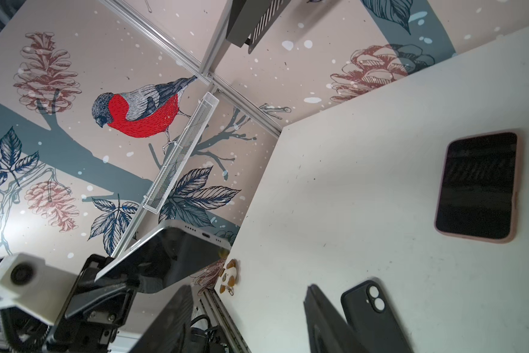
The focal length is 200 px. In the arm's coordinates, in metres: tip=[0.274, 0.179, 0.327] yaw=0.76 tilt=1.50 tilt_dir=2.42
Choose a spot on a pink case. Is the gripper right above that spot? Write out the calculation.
Pink case: pixel (476, 188)
Going straight down, the gripper lands: below the image
Error right in the image ~ 0.145 m
Error up in the image ~ 0.173 m
Image right, in the arm's axes = (cos(yaw), sin(yaw)) = (cos(0.76), sin(0.76)) = (0.725, 0.689)
Image up, in the arm's axes = (-sin(yaw), cos(yaw)) = (-0.689, 0.725)
Move = error right * image right + error up * image up = 0.145 * (0.725, 0.689) + 0.173 * (-0.689, 0.725) = (-0.014, 0.225) m
Goal = tip + move = (0.274, 0.179) + (-0.014, 0.225) = (0.260, 0.404) m
Distance to move = sqrt((-0.014)**2 + 0.225**2) = 0.225 m
Lined up (within 0.02 m)? 0.225 >= 0.02, so no
